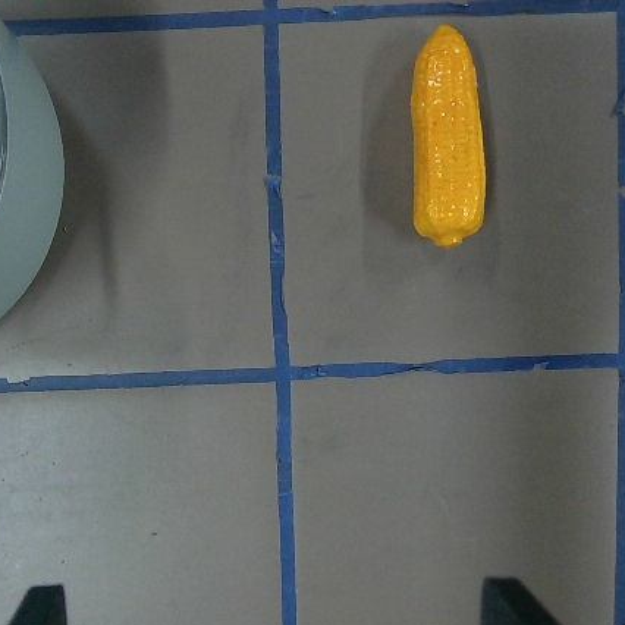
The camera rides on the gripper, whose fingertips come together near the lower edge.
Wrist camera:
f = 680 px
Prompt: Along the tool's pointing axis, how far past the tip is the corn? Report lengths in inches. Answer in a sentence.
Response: Projected onto the approach axis, the distance from the fingertips to the corn comes to 10.9 inches.

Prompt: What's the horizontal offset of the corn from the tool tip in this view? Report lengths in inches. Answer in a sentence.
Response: Measured left/right from the fingertips, the corn sits 5.1 inches right.

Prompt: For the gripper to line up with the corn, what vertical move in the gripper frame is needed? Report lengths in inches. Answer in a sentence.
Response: To line the gripper up with the corn in its own frame, it must move 6.7 inches up.

